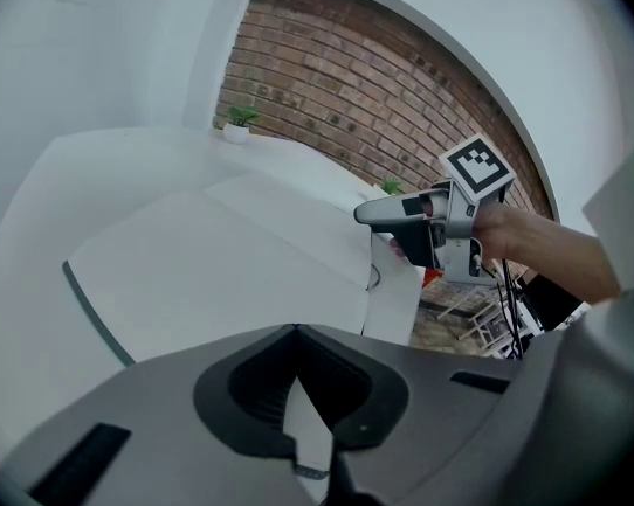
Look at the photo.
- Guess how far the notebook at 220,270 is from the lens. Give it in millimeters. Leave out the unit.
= 122
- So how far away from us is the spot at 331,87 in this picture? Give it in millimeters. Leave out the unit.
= 528
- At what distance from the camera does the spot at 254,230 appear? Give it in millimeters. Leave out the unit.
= 168
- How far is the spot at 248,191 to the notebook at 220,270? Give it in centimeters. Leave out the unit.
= 13.7
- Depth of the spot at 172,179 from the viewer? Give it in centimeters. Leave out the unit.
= 16.5
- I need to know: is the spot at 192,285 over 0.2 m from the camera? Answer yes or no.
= No
